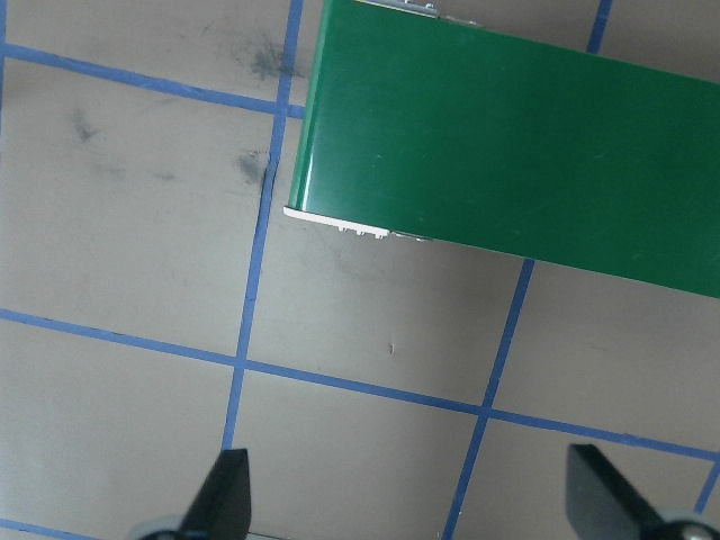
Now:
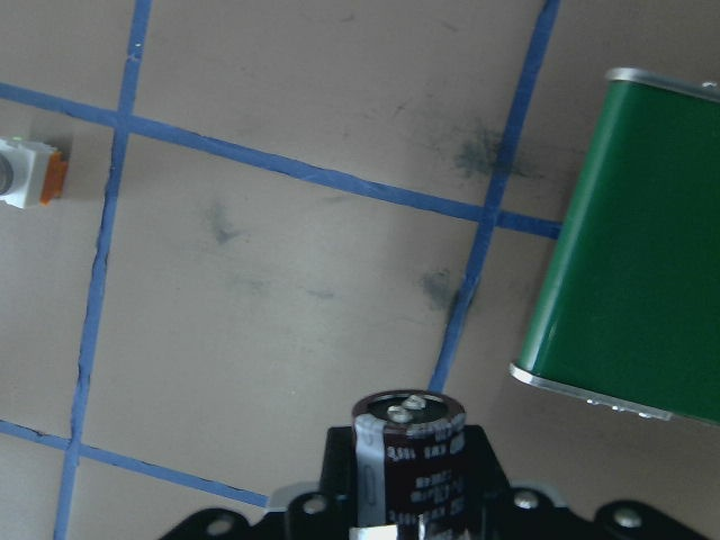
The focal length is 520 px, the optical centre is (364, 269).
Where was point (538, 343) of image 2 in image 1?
[297, 187]
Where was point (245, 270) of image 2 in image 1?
[105, 161]
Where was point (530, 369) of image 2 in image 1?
[294, 207]
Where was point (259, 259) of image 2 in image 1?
[114, 151]
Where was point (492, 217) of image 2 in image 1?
[283, 110]
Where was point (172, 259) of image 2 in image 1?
[49, 155]
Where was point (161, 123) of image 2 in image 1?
[28, 48]
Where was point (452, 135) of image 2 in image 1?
[247, 47]
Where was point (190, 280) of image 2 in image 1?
[64, 171]
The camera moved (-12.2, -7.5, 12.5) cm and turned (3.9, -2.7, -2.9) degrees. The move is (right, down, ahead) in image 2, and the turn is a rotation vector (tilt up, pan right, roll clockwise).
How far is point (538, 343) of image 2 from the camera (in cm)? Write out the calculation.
In image 1: (297, 187)
Lens distortion: small
Corrected for the turn = (297, 187) rotated by (-3.9, 2.7, 2.9) degrees = (326, 221)
Shift in x = 326 - 538 = -212 px
Pixels from centre = 326 - 364 = -38 px
Depth = (focal length * move right - pixels from centre * move ahead) / shift = (520 * (-12.2) - (-38) * 12.5) / (-212) = (-6344 - (-475)) / (-212) = -5869 / (-212) = 27.7 cm
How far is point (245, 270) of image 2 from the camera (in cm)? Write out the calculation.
In image 1: (105, 161)
Lens distortion: small
Corrected for the turn = (105, 161) rotated by (-3.9, 2.7, 2.9) degrees = (143, 188)
Shift in x = 143 - 245 = -102 px
Pixels from centre = 143 - 364 = -221 px
Depth = (focal length * move right - pixels from centre * move ahead) / shift = (520 * (-12.2) - (-221) * 12.5) / (-102) = (-6344 - (-2762.5)) / (-102) = -3581.5 / (-102) = 35.1 cm
